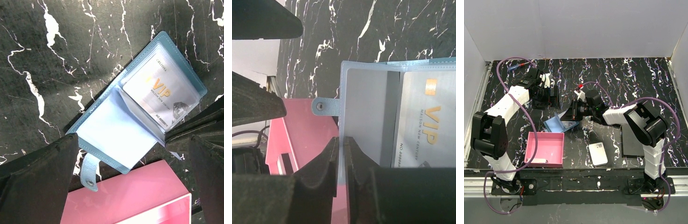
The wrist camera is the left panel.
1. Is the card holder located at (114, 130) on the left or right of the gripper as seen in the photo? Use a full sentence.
In the photo, the card holder located at (114, 130) is found to the left of the gripper.
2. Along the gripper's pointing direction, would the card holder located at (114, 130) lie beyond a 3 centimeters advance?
yes
